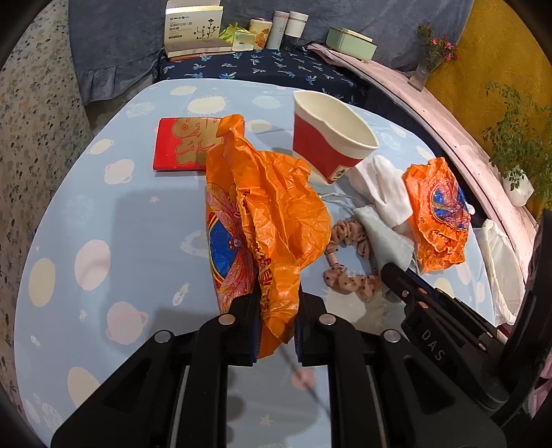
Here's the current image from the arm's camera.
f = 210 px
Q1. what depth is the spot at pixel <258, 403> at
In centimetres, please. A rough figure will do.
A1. Around 11 centimetres.

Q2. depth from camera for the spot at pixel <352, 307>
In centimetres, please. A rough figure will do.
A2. About 17 centimetres from the camera.

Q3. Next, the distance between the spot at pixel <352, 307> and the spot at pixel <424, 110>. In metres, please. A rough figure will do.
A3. The distance is about 0.64 metres.

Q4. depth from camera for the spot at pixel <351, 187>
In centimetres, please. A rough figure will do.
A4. The spot at pixel <351, 187> sits about 24 centimetres away.

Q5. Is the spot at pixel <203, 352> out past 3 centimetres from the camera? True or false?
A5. True.

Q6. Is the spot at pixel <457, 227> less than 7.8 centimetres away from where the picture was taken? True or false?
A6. False.

